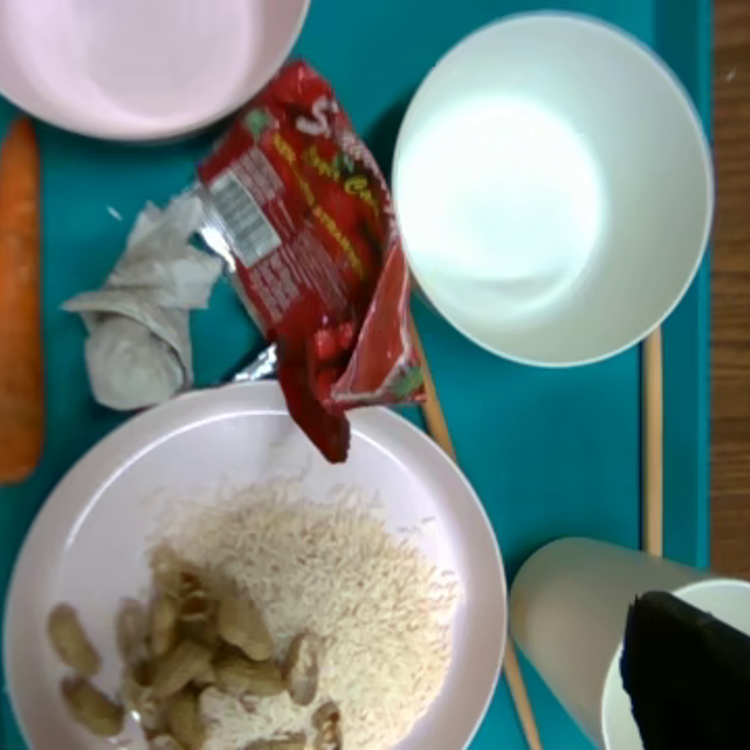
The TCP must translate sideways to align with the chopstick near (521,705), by 94 mm to the right.
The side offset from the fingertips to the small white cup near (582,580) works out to 102 mm to the right.
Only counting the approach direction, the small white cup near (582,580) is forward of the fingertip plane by 118 mm.
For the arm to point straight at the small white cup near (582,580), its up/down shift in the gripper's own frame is 103 mm down.
